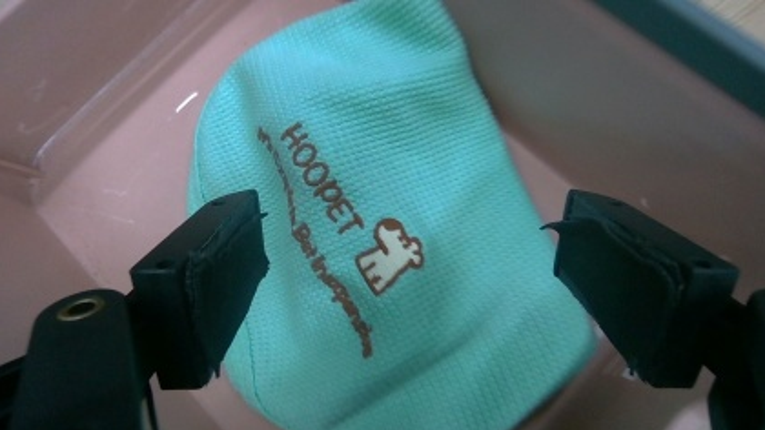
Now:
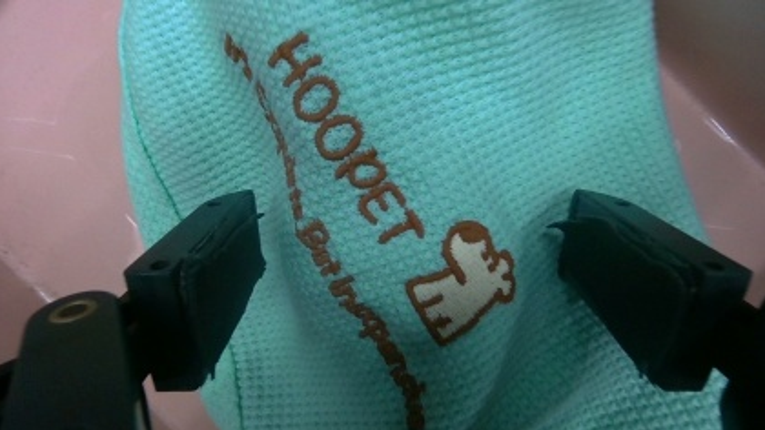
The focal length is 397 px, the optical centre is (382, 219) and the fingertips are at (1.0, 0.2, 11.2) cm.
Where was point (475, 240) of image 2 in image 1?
[393, 229]
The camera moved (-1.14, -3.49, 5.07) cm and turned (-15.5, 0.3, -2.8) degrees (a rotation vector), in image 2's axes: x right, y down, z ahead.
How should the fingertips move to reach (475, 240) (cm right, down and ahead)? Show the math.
In image 1: (393, 229)
Lens distortion: small
Without the rotation = (393, 229) rotated by (15.5, -0.3, 2.8) degrees = (393, 120)
Parallax in y = 120 − 240 = -120 px
Pixels from centre = 120 − 219 = -99 px
Depth = (focal length × move down − pixels from centre × move ahead) ÷ parallax = (397 × (-3.49) − (-99) × 5.07) ÷ (-120) = (-1385.53 − (-501.93)) ÷ (-120) = -883.6 ÷ (-120) = 7.4 cm
Right of the camera = (x − centre x) × depth ÷ focal length = (475 − 382) × 7.4 ÷ 397 = 1.7 cm
Down from the camera = (y − centre y) × depth ÷ focal length = (240 − 219) × 7.4 ÷ 397 = 0.4 cm
From the fingertips = (right, down, depth) − fingertips = (1.7, 0.4, 7.4) − (1.0, 0.2, 11.2) = (0.7, 0.2, -3.8) cm
Would the fingertips close on that exact spot? maybe
